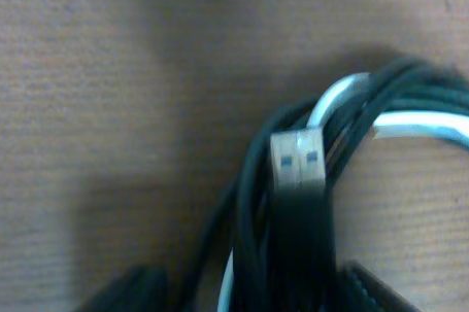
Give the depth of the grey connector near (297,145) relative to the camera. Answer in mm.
Estimated at 77 mm.
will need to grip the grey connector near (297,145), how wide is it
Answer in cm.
Looks like 1.2 cm.
